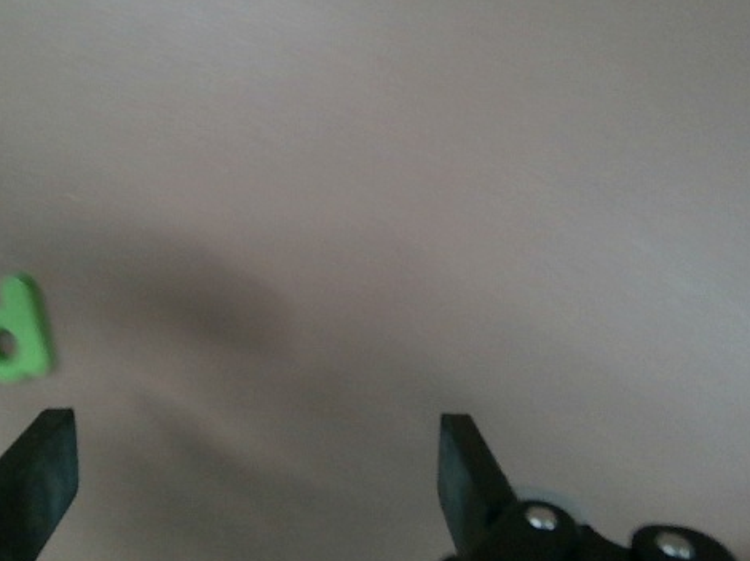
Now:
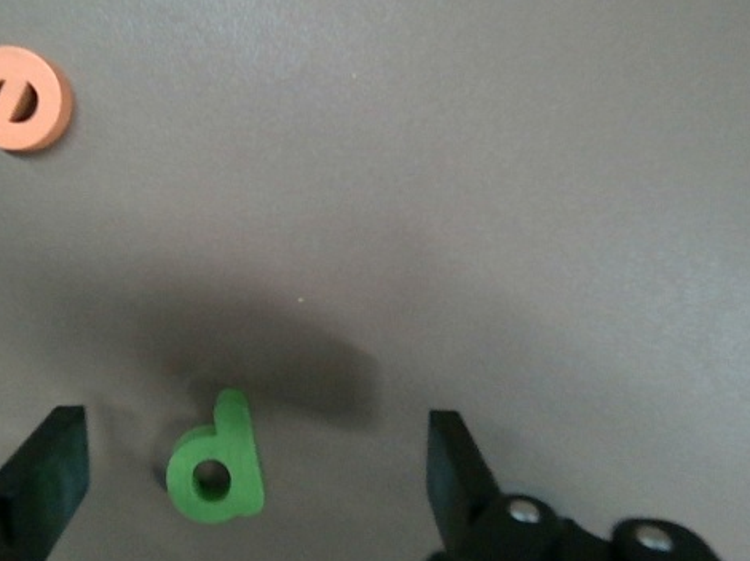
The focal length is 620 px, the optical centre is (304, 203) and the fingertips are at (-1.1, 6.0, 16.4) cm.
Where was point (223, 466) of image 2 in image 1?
[11, 333]
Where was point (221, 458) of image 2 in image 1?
[8, 326]
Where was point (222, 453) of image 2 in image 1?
[9, 323]
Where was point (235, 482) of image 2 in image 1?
[18, 344]
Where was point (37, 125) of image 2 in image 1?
out of view
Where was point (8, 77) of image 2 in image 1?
out of view
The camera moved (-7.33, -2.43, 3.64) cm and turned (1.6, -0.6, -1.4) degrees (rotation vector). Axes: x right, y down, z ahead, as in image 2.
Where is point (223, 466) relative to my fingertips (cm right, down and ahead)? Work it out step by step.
Same point in image 1: (11, 333)
Lens distortion: small
Corrected for the turn = (11, 333) rotated by (-1.6, 0.6, 1.4) degrees = (14, 343)
Disparity in x = 14 - 223 = -209 px
Pixels from centre = 14 - 304 = -290 px
Depth = (focal length · move right - pixels from centre · move ahead) / disparity = (620 · (-7.33) - (-290) · 3.64) / (-209) = (-4544.6 - (-1055.6)) / (-209) = -3489 / (-209) = 16.7 cm
Right of the camera = (x - centre x) · depth / focal length = (223 - 304) · 16.7 / 620 = -2.2 cm
Down from the camera = (y - centre y) · depth / focal length = (466 - 203) · 16.7 / 620 = 7.1 cm
Offset = (right, down, depth) - fingertips = (-2.2, 7.1, 16.7) - (-1.1, 6.0, 16.4) = (-1.1, 1.1, 0.3) cm
Would closing now pinch that exact spot? maybe
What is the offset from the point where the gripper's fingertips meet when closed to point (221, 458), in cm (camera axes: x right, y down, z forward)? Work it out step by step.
Same point in image 1: (8, 326)
Lens distortion: small
Corrected for the turn = (8, 326) rotated by (-1.6, 0.6, 1.4) degrees = (11, 336)
Disparity in x = 11 - 221 = -210 px
Pixels from centre = 11 - 304 = -293 px
Depth = (focal length · move right - pixels from centre · move ahead) / disparity = (620 · (-7.33) - (-293) · 3.64) / (-210) = (-4544.6 - (-1066.52)) / (-210) = -3478.08 / (-210) = 16.6 cm
Right of the camera = (x - centre x) · depth / focal length = (221 - 304) · 16.6 / 620 = -2.2 cm
Down from the camera = (y - centre y) · depth / focal length = (458 - 203) · 16.6 / 620 = 6.8 cm
Offset = (right, down, depth) - fingertips = (-2.2, 6.8, 16.6) - (-1.1, 6.0, 16.4) = (-1.1, 0.8, 0.2) cm
Would closing now pinch that exact spot? yes
